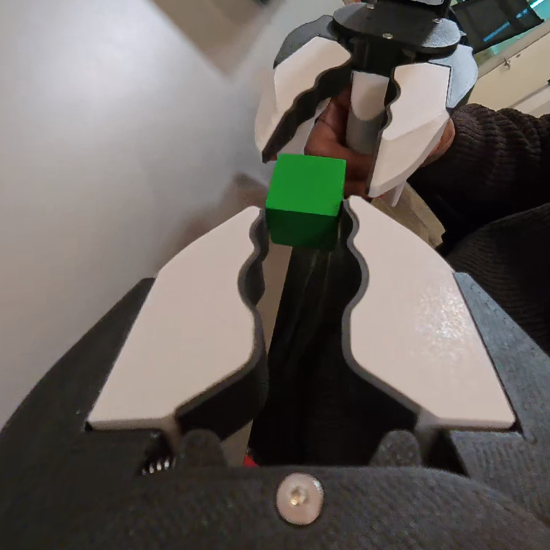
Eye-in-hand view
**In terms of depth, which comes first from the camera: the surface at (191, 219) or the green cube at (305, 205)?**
The green cube at (305, 205).

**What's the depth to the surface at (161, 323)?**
8.4 cm.

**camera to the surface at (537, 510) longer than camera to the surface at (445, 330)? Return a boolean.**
False

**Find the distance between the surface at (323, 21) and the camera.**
20.6 cm.

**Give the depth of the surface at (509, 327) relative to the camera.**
7.7 cm.

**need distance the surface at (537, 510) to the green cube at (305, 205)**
9.5 cm.

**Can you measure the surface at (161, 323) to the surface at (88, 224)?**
9.5 cm.

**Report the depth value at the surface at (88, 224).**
15.9 cm.

